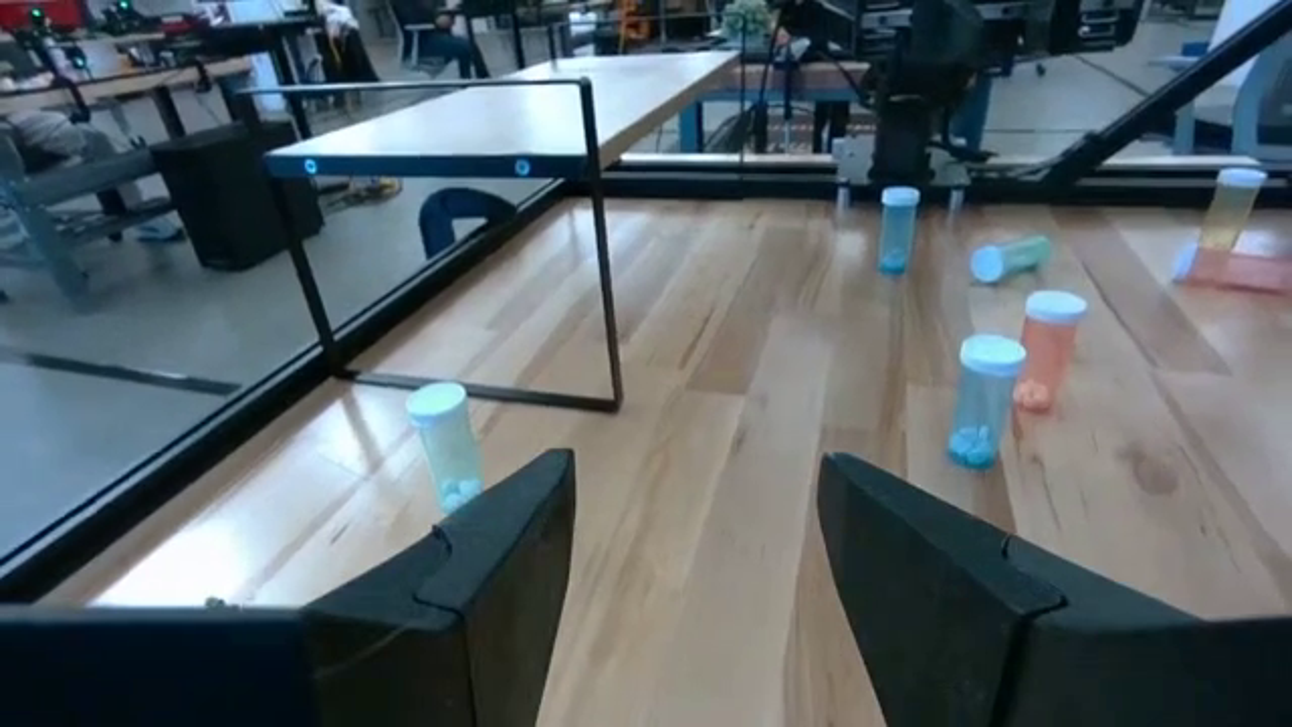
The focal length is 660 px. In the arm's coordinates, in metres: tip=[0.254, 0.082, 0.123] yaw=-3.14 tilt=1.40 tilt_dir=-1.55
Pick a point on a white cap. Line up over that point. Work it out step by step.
White cap: at (994, 354)
Going straight down, the gripper lands: below the image
Error right in the image ~ 0.133 m
Error up in the image ~ 0.167 m
Image right, in the arm's axes = (cos(yaw), sin(yaw)) = (cos(-3.14), sin(-3.14)) = (-1.000, -0.002)
Image up, in the arm's axes = (-sin(yaw), cos(yaw)) = (0.002, -1.000)
Move = error right * image right + error up * image up = 0.133 * (-1.000, -0.002) + 0.167 * (0.002, -1.000) = (-0.133, -0.167) m
New position = tip + move = (0.254, 0.082) + (-0.133, -0.167) = (0.121, -0.085) m
Distance to move = sqrt((-0.133)**2 + (-0.167)**2) = 0.213 m
Lined up already (within 0.02 m)? 0.213 >= 0.02, so no
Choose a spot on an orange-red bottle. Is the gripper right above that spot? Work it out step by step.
Orange-red bottle: at (1056, 309)
Going straight down, the gripper lands: below the image
Error right in the image ~ 0.181 m
Error up in the image ~ 0.206 m
Image right, in the arm's axes = (cos(yaw), sin(yaw)) = (cos(-3.14), sin(-3.14)) = (-1.000, -0.002)
Image up, in the arm's axes = (-sin(yaw), cos(yaw)) = (0.002, -1.000)
Move = error right * image right + error up * image up = 0.181 * (-1.000, -0.002) + 0.206 * (0.002, -1.000) = (-0.181, -0.206) m
New position = tip + move = (0.254, 0.082) + (-0.181, -0.206) = (0.073, -0.124) m
Distance to move = sqrt((-0.181)**2 + (-0.206)**2) = 0.274 m
Lined up (within 0.02 m)? 0.274 >= 0.02, so no
